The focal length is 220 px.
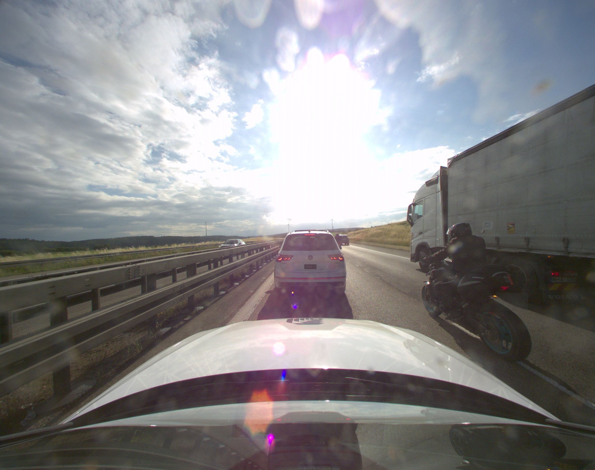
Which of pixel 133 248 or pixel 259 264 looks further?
pixel 133 248

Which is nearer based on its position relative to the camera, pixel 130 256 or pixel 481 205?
pixel 481 205

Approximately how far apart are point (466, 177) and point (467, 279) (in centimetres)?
494

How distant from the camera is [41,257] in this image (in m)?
13.8

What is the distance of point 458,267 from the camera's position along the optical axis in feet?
10.1

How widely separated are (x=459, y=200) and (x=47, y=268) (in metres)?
22.0

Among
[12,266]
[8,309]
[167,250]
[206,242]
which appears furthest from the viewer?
[206,242]

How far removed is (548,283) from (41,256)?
2198cm

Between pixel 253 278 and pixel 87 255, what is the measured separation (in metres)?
16.6

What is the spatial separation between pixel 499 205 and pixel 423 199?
3.75 meters

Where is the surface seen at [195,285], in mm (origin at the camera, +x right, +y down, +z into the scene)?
(-2113, 1026, 4438)

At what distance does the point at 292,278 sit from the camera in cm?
507

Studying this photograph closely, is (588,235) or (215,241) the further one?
(215,241)

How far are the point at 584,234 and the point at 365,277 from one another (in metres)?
4.98

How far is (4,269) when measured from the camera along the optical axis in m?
12.3

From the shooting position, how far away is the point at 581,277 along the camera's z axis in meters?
4.16

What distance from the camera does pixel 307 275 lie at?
5.33m

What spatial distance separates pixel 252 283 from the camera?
23.4 feet

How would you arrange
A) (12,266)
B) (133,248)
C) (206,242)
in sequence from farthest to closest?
(206,242) → (133,248) → (12,266)

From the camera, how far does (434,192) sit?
8.27 meters

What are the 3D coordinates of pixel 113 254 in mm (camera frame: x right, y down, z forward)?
(-15823, 1738, 18749)

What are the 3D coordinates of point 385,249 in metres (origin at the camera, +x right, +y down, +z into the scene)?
(8.58, 1.61, 22.67)

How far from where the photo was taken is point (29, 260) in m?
14.0
